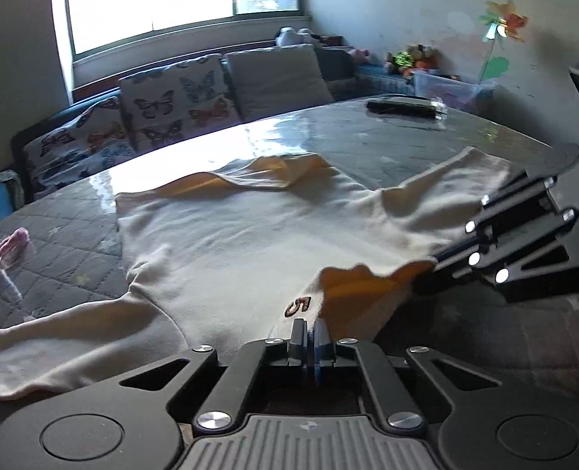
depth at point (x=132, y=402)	6.3 cm
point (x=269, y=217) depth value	34.9 cm
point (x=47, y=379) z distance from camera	17.3 cm
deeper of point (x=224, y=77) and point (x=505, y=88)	point (x=224, y=77)
